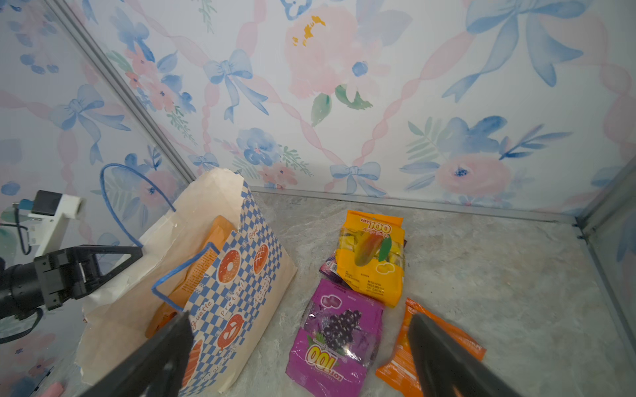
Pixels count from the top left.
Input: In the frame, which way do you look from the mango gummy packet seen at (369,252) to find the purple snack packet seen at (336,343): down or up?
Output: down
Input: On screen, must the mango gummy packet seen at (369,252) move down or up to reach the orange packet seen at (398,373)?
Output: down
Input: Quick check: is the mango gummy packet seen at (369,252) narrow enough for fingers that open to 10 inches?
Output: yes
